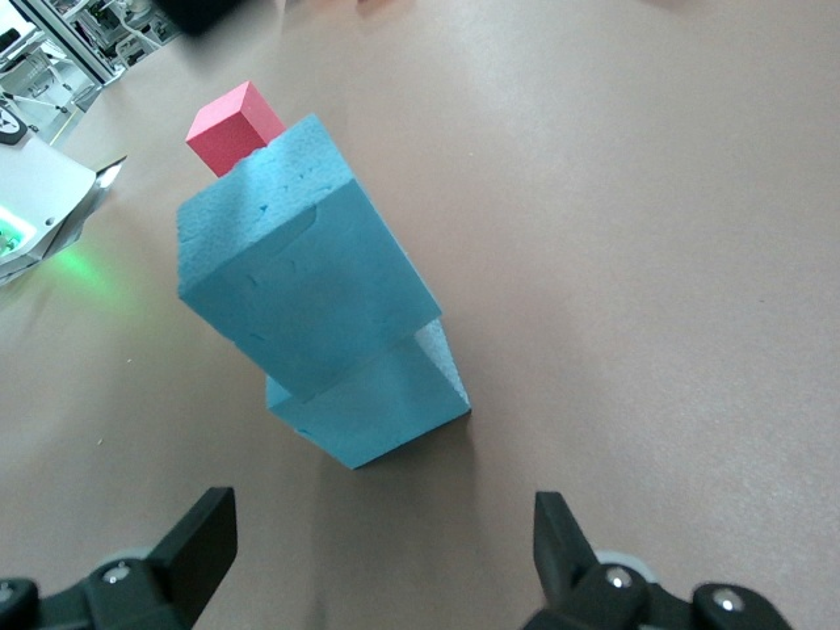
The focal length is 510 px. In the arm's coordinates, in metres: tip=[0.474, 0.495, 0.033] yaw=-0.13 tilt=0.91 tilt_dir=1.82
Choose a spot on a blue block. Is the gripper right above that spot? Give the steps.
Blue block: at (293, 268)
Going straight down, the gripper lands at: (442, 537)
Error right in the image ≈ 0.003 m
Error up in the image ≈ 0.046 m
Image right, in the arm's axes = (cos(yaw), sin(yaw)) = (cos(-0.13), sin(-0.13)) = (0.992, -0.130)
Image up, in the arm's axes = (-sin(yaw), cos(yaw)) = (0.130, 0.992)
Move = error right × image right + error up × image up = 0.003 × (0.992, -0.130) + 0.046 × (0.130, 0.992) = (0.009, 0.045) m
Target = tip + move = (0.474, 0.495) + (0.009, 0.045) = (0.483, 0.540) m
Distance to move = √(0.009² + 0.045²) = 0.046 m
Lined up (within 0.02 m)? 0.046 ≥ 0.02, so no
